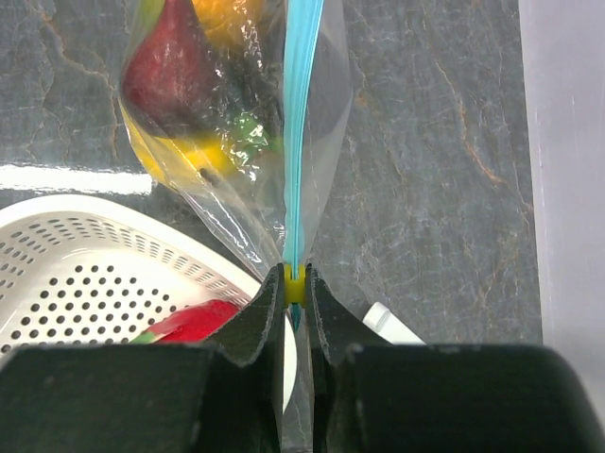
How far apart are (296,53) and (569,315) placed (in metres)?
0.515

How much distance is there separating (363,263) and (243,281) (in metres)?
0.173

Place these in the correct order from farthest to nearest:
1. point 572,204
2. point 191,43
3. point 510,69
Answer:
point 510,69 > point 572,204 > point 191,43

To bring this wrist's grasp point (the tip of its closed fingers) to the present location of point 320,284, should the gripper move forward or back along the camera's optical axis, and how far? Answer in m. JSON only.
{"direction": "back", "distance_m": 0.026}

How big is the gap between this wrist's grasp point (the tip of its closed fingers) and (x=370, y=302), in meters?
0.275

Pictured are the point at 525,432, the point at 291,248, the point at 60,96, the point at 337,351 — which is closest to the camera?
the point at 525,432

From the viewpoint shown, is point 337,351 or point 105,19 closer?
point 337,351

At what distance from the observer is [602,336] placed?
43.2 cm

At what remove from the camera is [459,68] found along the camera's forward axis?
19.07 inches

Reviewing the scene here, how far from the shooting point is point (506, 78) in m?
0.511

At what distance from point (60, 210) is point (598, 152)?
1.854 ft

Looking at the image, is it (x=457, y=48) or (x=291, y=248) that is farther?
(x=457, y=48)

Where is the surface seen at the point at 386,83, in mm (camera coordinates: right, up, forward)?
(103, 173, 442)

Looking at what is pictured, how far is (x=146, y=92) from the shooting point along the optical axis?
0.555 feet

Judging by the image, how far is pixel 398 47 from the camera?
1.490 ft

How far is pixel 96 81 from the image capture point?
33.6 cm

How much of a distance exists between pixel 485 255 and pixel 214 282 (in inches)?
13.60

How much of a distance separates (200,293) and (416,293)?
0.242 m

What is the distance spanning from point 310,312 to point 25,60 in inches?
14.44

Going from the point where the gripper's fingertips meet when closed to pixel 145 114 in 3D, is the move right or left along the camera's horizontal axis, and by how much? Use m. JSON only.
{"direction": "left", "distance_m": 0.071}

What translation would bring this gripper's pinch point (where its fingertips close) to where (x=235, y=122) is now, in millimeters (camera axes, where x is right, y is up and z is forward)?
(-30, 73, 35)

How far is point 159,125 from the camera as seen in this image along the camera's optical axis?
17.4cm

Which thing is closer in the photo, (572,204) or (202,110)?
(202,110)

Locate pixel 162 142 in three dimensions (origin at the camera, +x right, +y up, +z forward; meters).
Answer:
(-0.067, 0.042, 0.179)

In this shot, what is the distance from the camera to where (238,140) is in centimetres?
18.5

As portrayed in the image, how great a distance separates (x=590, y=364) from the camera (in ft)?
1.456

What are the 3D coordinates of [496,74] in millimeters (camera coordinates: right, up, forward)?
(271, 212, 506)
